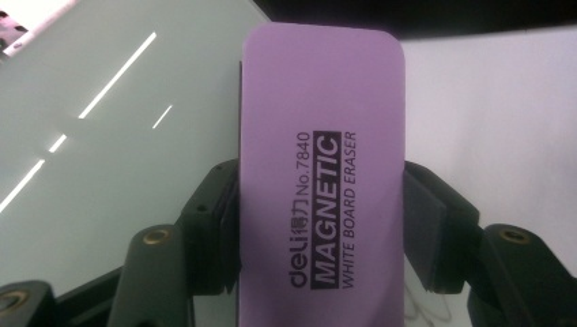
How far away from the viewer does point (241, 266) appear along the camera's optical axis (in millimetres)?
78

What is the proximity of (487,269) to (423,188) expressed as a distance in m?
0.022

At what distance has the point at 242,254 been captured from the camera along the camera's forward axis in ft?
0.255

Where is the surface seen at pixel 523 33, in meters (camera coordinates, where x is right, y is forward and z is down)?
(0.282, 0.352, -0.157)

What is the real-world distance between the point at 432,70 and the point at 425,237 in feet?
1.216

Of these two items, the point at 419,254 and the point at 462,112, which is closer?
the point at 419,254

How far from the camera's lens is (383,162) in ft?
0.267

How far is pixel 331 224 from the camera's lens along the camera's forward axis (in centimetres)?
7.9

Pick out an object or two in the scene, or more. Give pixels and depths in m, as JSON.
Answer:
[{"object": "purple magnetic whiteboard eraser", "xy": [324, 169], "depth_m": 0.080}]

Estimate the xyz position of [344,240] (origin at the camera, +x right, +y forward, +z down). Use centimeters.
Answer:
(1.5, 7.9, 2.0)

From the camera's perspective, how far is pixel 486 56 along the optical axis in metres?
0.357

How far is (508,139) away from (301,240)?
301 mm

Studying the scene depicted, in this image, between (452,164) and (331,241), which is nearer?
(331,241)

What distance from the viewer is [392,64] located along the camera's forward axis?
0.275ft

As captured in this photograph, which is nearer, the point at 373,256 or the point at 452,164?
the point at 373,256

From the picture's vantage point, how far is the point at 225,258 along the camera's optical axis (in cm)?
7.0

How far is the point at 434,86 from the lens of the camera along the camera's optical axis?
1.199 feet

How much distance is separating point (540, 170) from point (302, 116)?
0.282 metres
